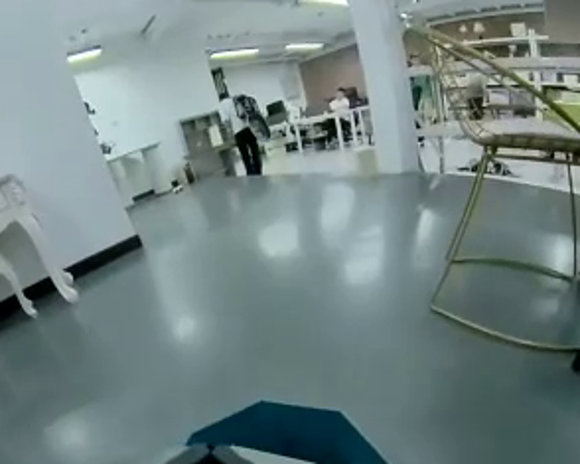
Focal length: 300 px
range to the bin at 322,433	0.3 meters
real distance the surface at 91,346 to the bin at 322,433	1.0 meters
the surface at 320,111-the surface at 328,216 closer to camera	the surface at 328,216
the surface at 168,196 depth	3.6 meters
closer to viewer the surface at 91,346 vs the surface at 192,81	the surface at 91,346
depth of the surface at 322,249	1.3 meters
